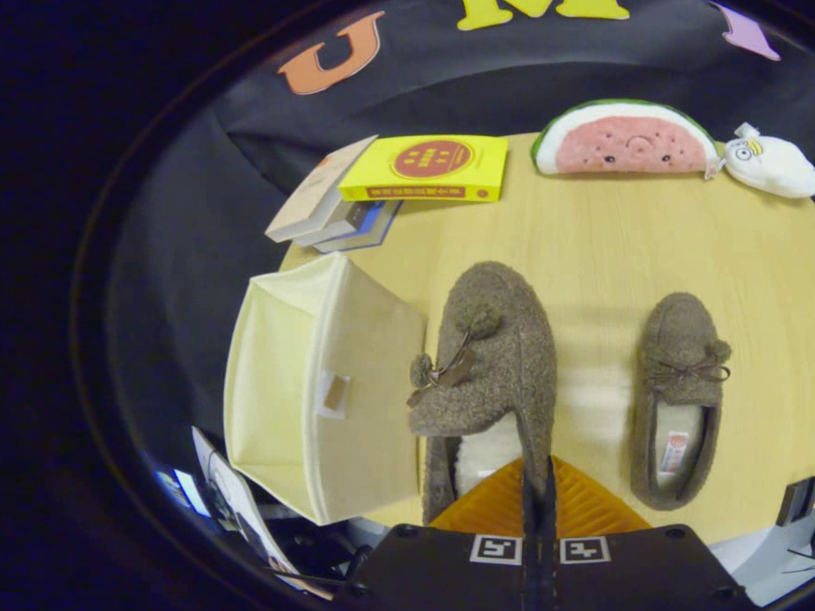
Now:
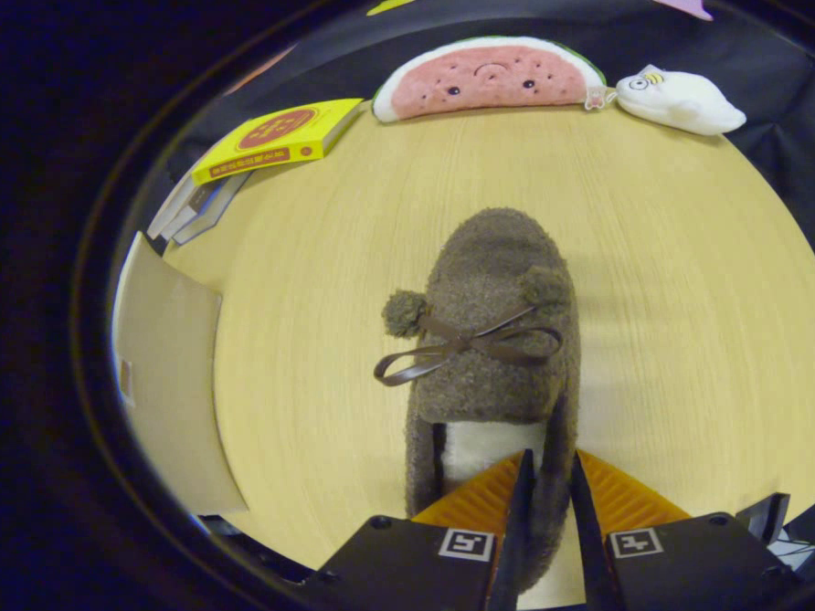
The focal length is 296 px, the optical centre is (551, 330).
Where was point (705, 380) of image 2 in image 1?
[782, 389]
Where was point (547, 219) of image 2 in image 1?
[696, 283]
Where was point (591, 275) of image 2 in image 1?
[724, 323]
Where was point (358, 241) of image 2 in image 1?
[568, 288]
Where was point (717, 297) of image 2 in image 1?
[792, 337]
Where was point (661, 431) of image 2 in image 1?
[756, 419]
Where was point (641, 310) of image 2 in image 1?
[750, 346]
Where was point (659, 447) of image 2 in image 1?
[754, 428]
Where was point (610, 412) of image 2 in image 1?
[732, 406]
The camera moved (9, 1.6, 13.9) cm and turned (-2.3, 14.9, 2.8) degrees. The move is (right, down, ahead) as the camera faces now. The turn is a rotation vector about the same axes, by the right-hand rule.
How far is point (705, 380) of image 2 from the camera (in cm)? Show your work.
Same point in image 1: (782, 389)
Lens distortion: too large to triangulate
Depth ≈ 19.8 cm
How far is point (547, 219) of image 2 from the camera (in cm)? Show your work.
Same point in image 1: (696, 283)
Lens distortion: too large to triangulate
Depth ≈ 22.9 cm
